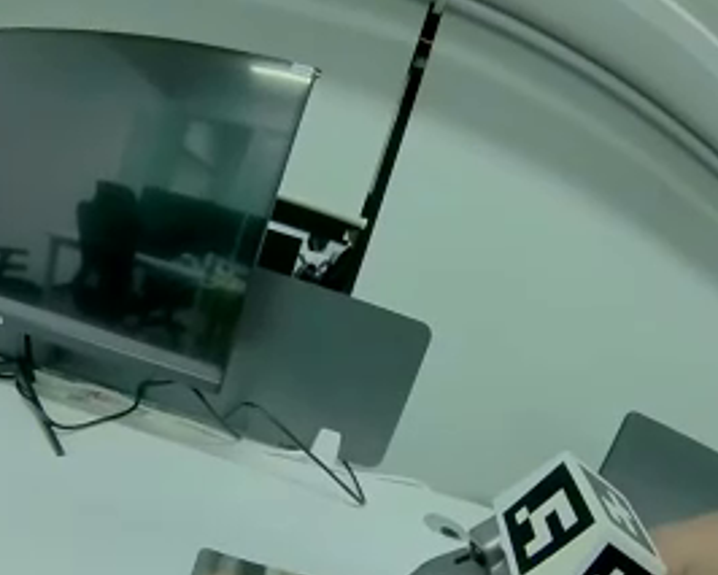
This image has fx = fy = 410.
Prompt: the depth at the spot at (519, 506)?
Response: 21.6 centimeters

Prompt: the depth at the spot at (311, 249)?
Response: 88.3 centimeters

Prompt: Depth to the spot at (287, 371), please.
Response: 57.7 centimeters

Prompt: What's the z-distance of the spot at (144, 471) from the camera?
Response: 37.9 centimeters

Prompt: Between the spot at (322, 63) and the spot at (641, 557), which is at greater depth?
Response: the spot at (322, 63)

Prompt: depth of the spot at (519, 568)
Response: 18.2 centimeters

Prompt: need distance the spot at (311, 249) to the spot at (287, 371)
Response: 36.6 centimeters

